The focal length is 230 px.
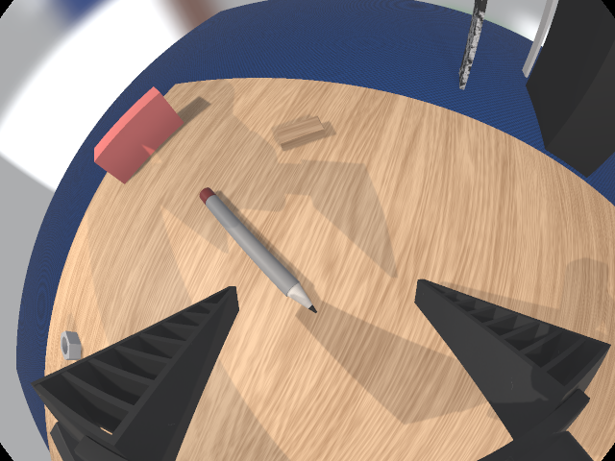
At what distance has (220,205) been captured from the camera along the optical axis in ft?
0.506

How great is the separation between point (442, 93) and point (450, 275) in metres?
1.719

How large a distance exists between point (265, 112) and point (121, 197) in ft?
0.614

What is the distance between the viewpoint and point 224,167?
18.0 centimetres

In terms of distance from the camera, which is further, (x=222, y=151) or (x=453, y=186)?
(x=222, y=151)

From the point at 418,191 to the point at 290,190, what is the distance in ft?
0.286

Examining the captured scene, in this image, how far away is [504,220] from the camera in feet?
0.397

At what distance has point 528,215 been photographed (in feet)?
0.384

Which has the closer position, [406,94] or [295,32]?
[406,94]

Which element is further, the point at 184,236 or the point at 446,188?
the point at 184,236

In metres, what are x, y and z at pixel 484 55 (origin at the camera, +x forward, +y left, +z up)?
(1.376, -1.796, 1.777)

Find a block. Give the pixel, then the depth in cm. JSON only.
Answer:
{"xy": [300, 133], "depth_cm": 16.4}

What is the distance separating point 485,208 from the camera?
0.417 feet

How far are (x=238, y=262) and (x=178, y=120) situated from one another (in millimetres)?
190

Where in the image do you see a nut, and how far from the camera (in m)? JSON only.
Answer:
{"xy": [73, 345], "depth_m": 0.138}

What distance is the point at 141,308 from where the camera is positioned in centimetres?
14.9

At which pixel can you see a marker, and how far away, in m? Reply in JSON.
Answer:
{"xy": [256, 250], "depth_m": 0.136}

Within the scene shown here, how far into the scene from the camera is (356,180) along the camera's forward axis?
0.500 feet

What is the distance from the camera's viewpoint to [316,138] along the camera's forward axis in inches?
6.70

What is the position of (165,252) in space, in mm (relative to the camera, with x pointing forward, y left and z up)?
(163, 114, -17)
